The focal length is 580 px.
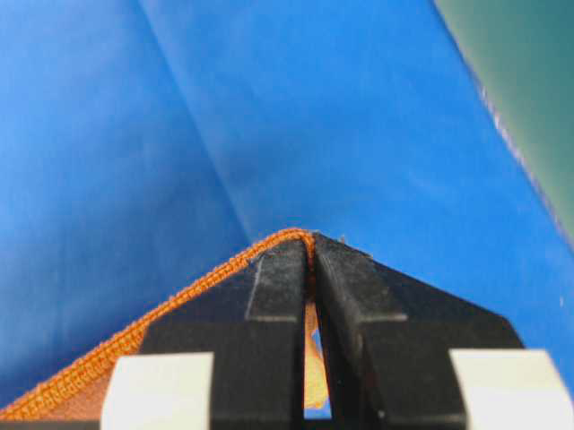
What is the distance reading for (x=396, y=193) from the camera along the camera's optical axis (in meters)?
0.321

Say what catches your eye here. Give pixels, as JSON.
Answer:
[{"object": "stitched hem", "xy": [178, 296]}]

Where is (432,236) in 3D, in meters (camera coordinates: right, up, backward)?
(0.081, -0.007, -0.314)

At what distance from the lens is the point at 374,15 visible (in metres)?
0.348

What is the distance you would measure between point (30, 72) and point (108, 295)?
13.2 centimetres

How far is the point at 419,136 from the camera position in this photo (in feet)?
1.091

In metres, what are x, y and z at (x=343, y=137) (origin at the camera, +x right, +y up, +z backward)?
(0.034, 0.048, -0.328)

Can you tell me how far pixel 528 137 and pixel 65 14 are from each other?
0.880 ft

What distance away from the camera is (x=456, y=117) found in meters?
0.337

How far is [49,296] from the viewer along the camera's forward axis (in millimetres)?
287

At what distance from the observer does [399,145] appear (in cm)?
33.0

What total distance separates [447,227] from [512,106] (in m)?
0.081

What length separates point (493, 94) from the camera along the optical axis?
1.083ft

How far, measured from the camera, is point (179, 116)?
0.320 meters

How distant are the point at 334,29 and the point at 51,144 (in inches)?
6.79
